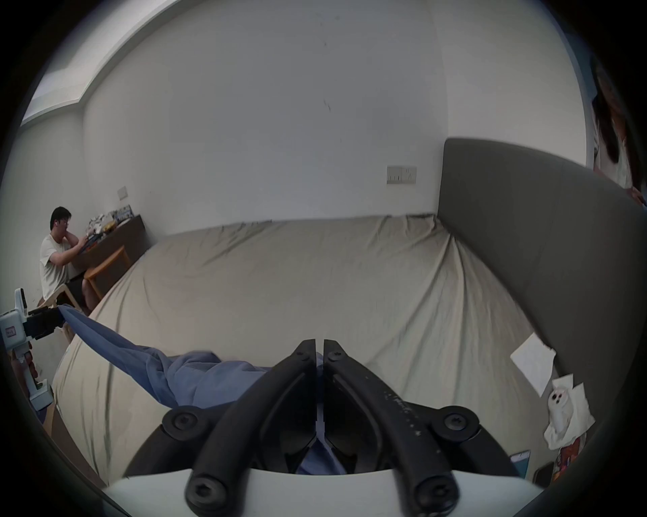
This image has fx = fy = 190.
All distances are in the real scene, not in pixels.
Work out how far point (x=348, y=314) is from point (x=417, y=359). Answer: 21.8 cm
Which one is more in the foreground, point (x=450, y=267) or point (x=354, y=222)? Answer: point (x=450, y=267)
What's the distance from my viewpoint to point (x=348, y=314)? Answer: 50.9 cm
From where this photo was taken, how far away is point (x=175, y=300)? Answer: 58.5 cm
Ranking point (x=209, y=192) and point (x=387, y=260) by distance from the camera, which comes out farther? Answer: point (x=209, y=192)
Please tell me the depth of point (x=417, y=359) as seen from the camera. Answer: 36.7 cm
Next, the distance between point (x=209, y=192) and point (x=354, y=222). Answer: 92.6 cm
